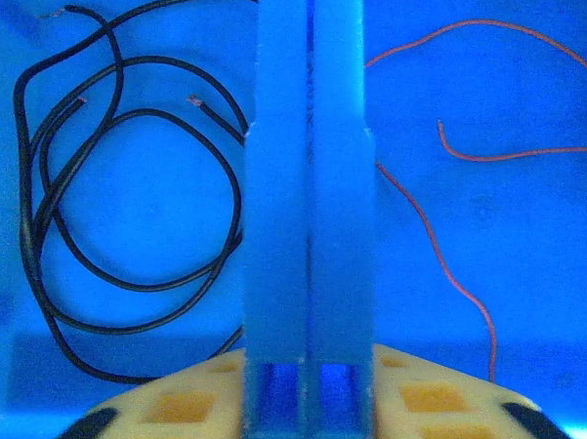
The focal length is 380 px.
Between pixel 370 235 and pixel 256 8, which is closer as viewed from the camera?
pixel 370 235

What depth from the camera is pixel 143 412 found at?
0.064m

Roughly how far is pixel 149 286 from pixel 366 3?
0.169 m

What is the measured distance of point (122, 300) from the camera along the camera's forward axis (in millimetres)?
176

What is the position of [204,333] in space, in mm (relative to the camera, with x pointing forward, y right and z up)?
(172, -40, -51)

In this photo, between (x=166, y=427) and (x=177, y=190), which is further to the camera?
(x=177, y=190)

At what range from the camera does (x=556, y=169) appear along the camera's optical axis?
171 millimetres

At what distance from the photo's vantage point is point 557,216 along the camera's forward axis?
16.8 cm

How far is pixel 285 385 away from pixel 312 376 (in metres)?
0.012

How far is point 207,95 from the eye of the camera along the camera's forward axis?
7.21 inches

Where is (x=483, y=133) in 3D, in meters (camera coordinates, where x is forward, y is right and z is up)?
(0.175, 0.089, 0.040)

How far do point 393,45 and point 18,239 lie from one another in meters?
0.201

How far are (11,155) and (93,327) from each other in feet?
0.288

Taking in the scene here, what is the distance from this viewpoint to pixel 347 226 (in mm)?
60

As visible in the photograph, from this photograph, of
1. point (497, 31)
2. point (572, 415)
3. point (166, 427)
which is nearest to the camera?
point (166, 427)

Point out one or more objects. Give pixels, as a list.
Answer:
- coiled black cable [134, 279]
- thin red wire [446, 269]

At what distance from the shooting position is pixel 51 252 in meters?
0.180

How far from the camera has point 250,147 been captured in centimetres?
6.1
